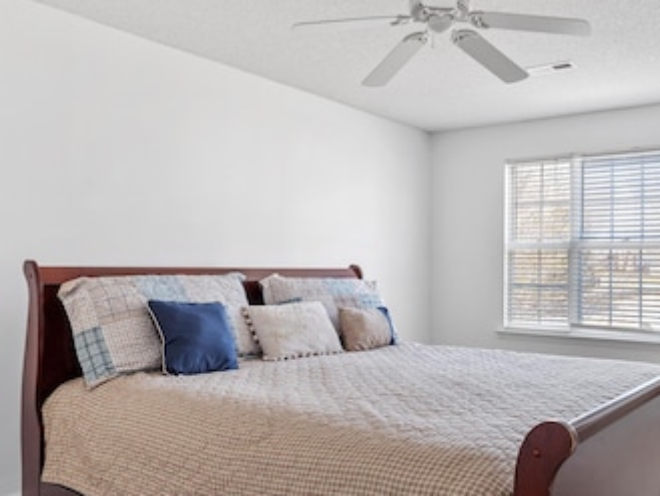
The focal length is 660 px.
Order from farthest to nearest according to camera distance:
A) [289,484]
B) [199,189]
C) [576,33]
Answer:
1. [199,189]
2. [576,33]
3. [289,484]

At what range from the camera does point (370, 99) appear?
484 cm

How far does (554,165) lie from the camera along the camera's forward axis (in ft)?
17.0

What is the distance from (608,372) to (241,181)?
2586 millimetres

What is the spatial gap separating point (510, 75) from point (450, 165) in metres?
2.95

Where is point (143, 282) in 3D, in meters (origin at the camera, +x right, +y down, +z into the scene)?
(-0.80, 0.15, 3.02)

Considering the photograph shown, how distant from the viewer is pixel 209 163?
4120mm

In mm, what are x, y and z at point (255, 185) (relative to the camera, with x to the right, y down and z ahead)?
(-465, -406, 4392)

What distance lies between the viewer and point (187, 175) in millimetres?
4002

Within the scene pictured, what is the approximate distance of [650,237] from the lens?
15.1 feet

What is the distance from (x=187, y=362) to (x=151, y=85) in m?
1.80

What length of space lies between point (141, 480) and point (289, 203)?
8.66 ft

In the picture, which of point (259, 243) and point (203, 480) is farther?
point (259, 243)

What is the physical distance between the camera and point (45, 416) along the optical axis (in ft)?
8.77

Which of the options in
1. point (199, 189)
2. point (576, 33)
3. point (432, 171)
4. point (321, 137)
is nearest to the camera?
point (576, 33)

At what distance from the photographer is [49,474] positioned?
2.61 metres

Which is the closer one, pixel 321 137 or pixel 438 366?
pixel 438 366

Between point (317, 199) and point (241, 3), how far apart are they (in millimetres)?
1860

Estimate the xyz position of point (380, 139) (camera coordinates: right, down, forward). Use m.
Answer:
(0.42, -0.89, 5.37)

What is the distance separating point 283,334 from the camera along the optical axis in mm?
3201

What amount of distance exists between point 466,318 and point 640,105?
2247 mm

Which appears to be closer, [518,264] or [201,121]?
[201,121]

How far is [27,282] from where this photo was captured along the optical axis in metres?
3.03
